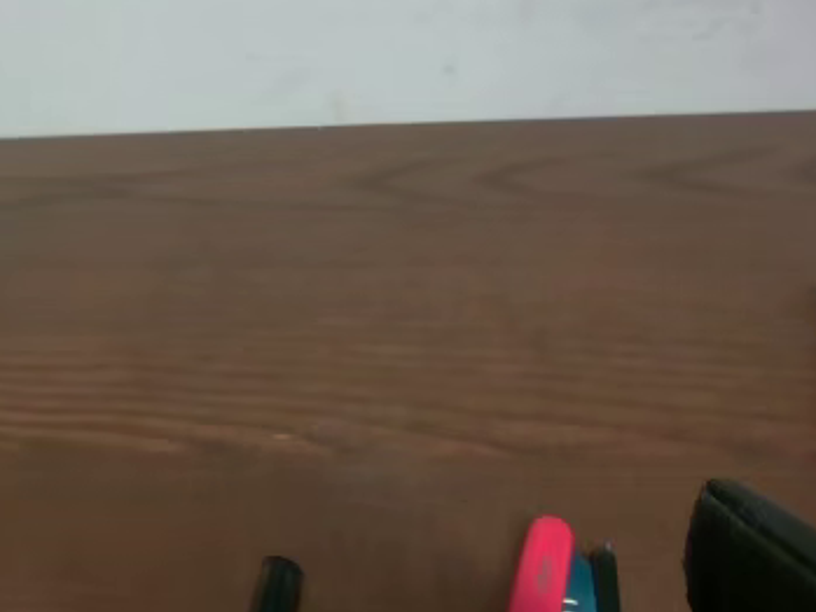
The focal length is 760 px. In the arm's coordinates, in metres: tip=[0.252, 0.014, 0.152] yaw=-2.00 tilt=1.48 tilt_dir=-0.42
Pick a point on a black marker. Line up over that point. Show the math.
Black marker: pixel (279, 587)
Where the gripper would land: below the image
Error right in the image ≈ -0.026 m
Error up in the image ≈ 0.095 m
Image right, in the arm's axes = (cos(yaw), sin(yaw)) = (cos(-2.00), sin(-2.00)) = (-0.416, -0.909)
Image up, in the arm's axes = (-sin(yaw), cos(yaw)) = (0.909, -0.416)
Move = error right · image right + error up · image up = -0.026 · (-0.416, -0.909) + 0.095 · (0.909, -0.416) = (0.097, -0.016) m
Goal = tip + move = (0.252, 0.014) + (0.097, -0.016) = (0.349, -0.002) m
Length of the move = √(0.097² + (-0.016)²) = 0.098 m
Lined up to begin with (within 0.02 m)? 0.098 ≥ 0.02, so no
